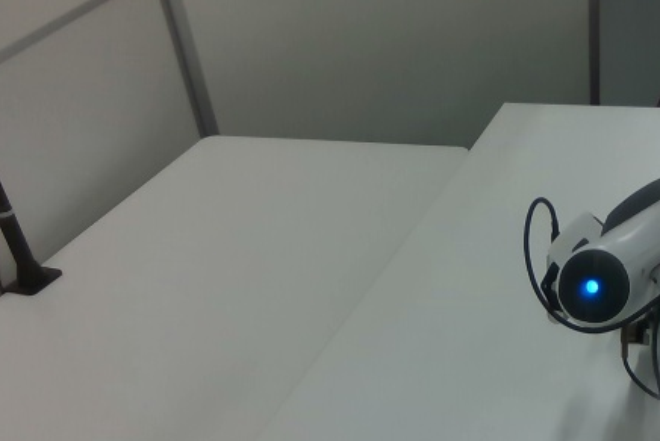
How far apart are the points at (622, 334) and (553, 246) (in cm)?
15.0
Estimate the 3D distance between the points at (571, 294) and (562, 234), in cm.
16.6
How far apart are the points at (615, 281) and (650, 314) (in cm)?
16.9
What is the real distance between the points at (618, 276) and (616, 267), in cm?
0.8
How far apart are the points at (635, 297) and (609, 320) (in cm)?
3.1
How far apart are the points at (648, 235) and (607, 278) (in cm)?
5.5
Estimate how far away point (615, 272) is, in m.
0.832
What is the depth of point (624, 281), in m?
0.831
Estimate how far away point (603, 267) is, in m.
0.836
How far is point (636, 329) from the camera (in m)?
1.090
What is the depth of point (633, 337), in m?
1.078
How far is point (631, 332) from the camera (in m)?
1.079
